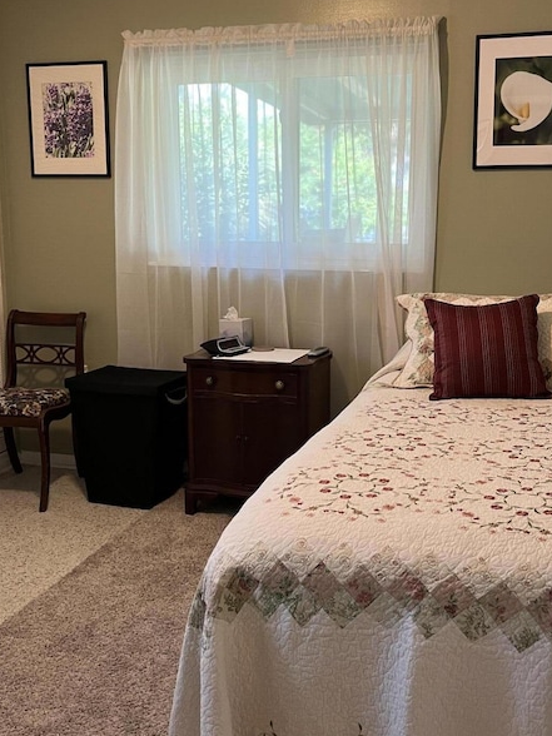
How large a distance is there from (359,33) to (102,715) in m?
2.84

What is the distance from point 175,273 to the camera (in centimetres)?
391

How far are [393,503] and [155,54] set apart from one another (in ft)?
9.19

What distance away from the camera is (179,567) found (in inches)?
122

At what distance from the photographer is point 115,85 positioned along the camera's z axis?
153 inches

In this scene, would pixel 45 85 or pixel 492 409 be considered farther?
pixel 45 85

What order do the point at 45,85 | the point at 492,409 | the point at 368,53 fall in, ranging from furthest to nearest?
the point at 45,85
the point at 368,53
the point at 492,409

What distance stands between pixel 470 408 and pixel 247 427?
3.81 feet

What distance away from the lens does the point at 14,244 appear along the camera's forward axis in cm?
427

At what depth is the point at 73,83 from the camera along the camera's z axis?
3977 millimetres

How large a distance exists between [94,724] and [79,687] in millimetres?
186

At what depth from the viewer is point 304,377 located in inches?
132

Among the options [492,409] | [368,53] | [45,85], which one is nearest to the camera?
[492,409]

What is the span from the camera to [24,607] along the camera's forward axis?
2.83 m

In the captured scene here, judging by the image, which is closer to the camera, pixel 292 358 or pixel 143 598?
pixel 143 598

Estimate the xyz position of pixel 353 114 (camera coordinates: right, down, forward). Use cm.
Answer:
(35, -115, 349)

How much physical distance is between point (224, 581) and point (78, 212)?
290cm

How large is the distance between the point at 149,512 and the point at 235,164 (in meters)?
1.67

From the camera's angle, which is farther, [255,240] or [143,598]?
[255,240]

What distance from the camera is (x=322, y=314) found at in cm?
371

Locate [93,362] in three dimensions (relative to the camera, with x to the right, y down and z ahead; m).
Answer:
(-0.97, -0.03, 4.23)

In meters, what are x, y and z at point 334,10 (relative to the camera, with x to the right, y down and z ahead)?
(0.27, -1.62, 3.48)

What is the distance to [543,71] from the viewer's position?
3.23 metres
